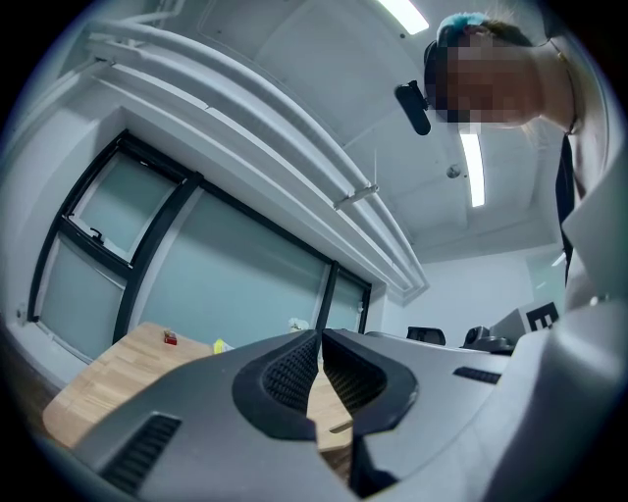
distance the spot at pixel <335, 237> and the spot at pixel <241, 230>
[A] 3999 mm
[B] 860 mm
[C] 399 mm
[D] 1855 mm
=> [B]
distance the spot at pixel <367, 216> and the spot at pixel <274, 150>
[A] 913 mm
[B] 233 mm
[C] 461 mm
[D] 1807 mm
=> [A]
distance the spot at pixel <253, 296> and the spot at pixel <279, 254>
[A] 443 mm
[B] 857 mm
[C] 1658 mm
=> [A]
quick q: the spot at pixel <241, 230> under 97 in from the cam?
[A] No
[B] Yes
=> [B]
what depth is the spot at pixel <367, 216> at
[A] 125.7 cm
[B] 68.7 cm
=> [A]
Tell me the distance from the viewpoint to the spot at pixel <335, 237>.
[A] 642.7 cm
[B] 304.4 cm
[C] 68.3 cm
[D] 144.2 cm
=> [D]
